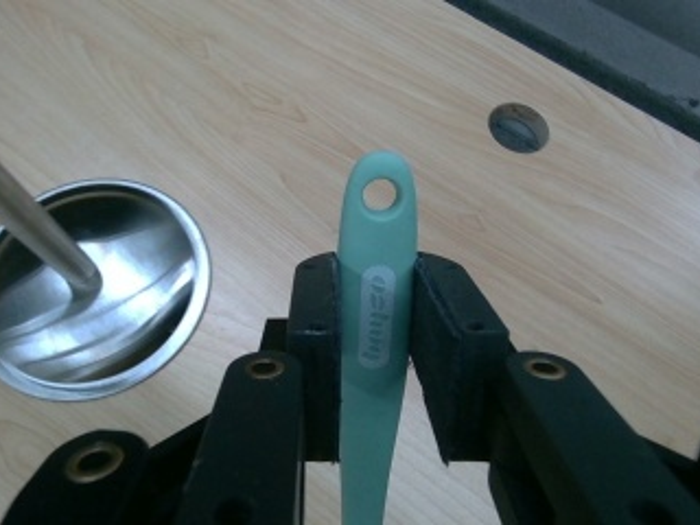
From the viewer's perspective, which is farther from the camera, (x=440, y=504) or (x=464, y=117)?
(x=464, y=117)

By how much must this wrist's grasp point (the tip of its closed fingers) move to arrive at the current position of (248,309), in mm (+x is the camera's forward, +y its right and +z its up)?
(187, -69, -23)

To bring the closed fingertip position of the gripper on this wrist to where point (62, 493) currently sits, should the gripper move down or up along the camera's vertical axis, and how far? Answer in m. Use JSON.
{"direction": "down", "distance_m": 0.019}

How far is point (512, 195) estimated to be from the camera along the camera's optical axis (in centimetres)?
35.6

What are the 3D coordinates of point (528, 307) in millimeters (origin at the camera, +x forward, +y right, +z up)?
(323, 119, -30)

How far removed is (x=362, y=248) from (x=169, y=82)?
330 millimetres

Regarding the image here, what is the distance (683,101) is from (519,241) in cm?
121.8

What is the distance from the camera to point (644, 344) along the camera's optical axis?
322mm

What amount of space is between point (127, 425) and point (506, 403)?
0.256 metres

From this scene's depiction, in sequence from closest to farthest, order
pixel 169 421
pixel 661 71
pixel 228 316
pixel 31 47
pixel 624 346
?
pixel 169 421 < pixel 228 316 < pixel 624 346 < pixel 31 47 < pixel 661 71

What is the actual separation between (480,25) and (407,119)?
13.1 cm

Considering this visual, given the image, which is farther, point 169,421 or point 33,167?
point 33,167

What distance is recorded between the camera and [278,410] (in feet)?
0.199

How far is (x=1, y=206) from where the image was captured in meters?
0.193

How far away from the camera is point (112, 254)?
0.300m

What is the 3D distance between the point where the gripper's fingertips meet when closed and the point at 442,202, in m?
0.248

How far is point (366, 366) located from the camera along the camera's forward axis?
110 mm

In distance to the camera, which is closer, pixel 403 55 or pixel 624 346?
pixel 624 346

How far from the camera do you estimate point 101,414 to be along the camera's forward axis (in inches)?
10.43

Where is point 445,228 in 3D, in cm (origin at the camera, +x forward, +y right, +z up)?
(33.9, 6.7, 2.4)

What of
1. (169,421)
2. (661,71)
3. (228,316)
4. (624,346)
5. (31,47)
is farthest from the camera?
(661,71)

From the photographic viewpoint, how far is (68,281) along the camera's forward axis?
10.57 inches

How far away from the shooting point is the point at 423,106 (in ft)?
1.247

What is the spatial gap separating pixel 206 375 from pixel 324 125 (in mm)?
201

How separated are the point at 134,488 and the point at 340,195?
0.297 metres

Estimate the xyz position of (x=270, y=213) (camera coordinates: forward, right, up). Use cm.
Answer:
(32.8, -5.6, 3.4)

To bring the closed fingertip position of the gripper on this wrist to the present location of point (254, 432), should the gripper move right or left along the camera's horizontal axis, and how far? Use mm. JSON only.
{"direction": "left", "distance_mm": 16}
